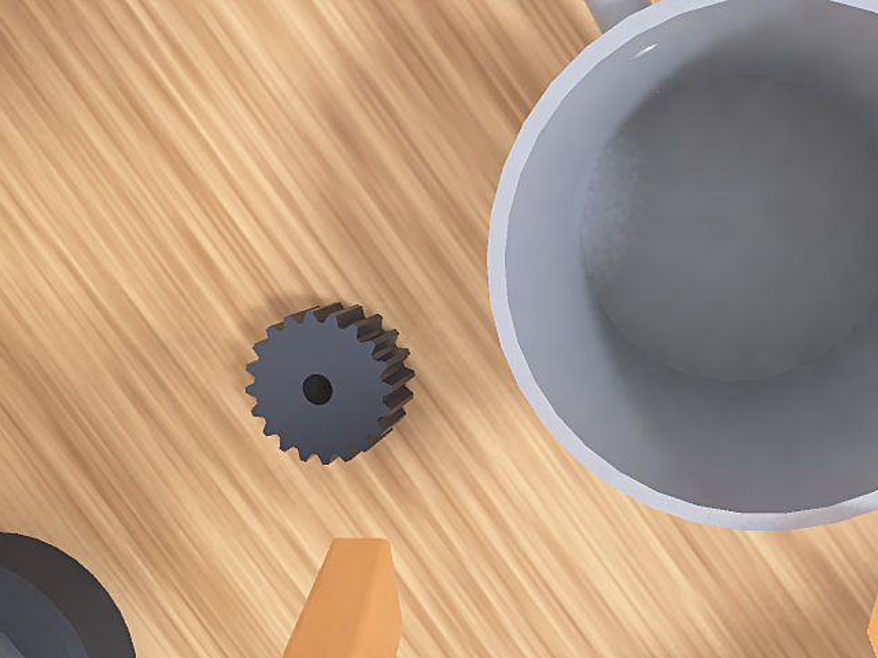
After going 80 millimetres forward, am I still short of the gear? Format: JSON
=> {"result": true}
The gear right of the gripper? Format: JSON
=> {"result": false}
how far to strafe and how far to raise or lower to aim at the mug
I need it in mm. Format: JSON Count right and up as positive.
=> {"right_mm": 43, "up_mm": 6}
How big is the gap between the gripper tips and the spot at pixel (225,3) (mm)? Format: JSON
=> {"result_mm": 201}
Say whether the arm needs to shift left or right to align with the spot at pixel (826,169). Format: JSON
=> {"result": "right"}
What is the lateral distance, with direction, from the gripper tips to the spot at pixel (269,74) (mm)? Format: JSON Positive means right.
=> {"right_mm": -98}
